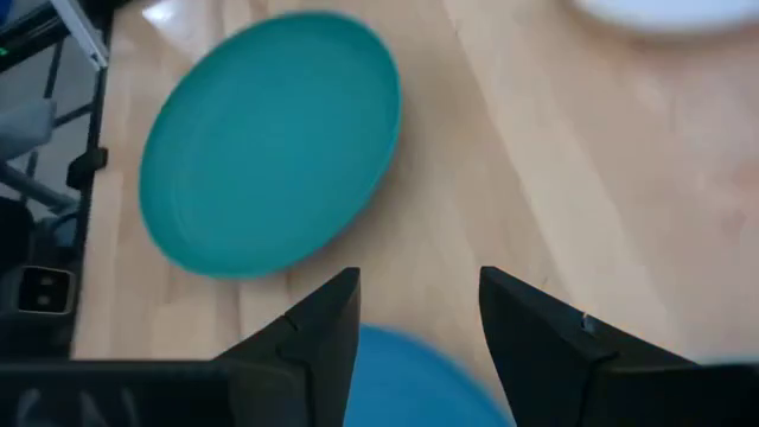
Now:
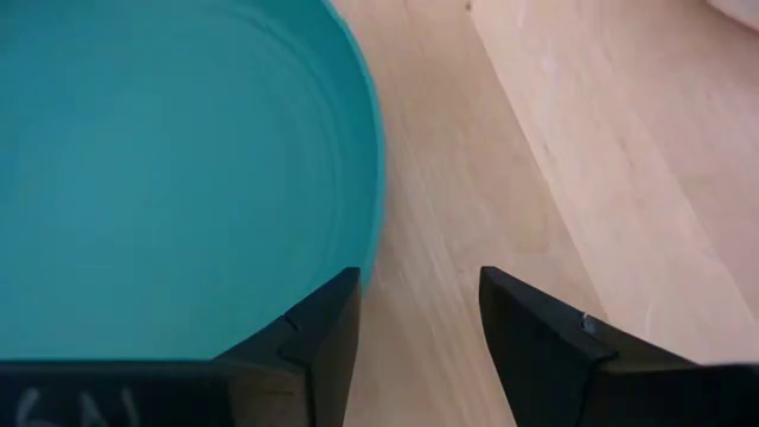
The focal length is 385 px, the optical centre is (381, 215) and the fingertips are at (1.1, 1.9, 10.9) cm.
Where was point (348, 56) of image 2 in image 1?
[387, 64]
